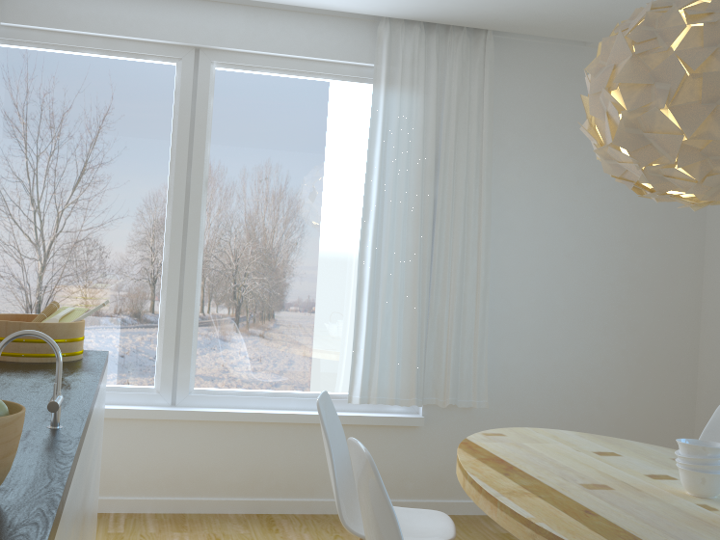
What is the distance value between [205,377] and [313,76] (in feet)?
5.73

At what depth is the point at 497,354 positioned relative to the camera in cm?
489

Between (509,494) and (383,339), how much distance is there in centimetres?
214

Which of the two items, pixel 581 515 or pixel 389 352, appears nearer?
pixel 581 515

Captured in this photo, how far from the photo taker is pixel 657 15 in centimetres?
240

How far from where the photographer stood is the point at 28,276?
4332 mm

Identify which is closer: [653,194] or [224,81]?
[653,194]

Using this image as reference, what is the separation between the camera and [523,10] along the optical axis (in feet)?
14.3

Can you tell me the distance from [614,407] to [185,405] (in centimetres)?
247

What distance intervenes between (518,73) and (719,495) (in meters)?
2.85

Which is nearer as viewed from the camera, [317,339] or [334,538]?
[334,538]

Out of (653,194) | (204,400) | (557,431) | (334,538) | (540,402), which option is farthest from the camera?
(540,402)

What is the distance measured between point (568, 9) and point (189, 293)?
7.97 ft

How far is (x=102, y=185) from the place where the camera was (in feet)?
14.5

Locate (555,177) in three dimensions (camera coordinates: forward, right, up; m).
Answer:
(4.96, 1.12, 0.53)

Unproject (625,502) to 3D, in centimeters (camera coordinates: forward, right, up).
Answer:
(251, 76, -66)

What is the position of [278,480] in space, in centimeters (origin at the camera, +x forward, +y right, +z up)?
(459, -44, -113)

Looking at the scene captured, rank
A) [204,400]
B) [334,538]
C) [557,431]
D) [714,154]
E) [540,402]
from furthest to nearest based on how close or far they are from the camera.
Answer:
[540,402]
[204,400]
[334,538]
[557,431]
[714,154]

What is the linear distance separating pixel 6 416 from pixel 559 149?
415 cm

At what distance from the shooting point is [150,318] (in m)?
4.49

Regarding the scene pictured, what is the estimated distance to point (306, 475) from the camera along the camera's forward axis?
15.2ft

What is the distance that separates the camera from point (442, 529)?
2.99 meters

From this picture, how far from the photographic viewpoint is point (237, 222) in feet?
15.1
